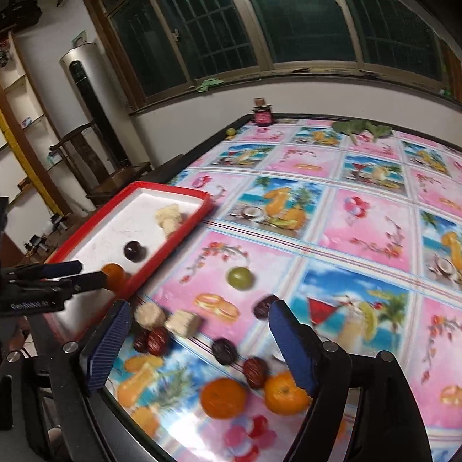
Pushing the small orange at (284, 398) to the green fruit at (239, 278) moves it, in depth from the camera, farther
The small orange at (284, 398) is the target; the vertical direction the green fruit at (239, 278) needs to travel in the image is down.
